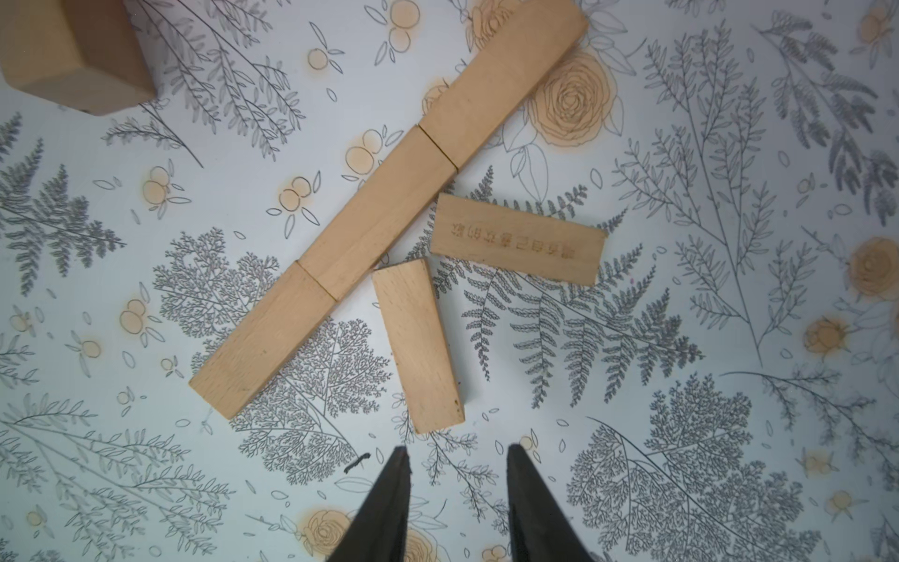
Width-wise, the tan block near <404, 289> comes in at 1.0 inches.
In real life, the tan block near <404, 289> is about 2.9 inches long.
The tan block near <404, 289> is at a depth of 5.5 inches.
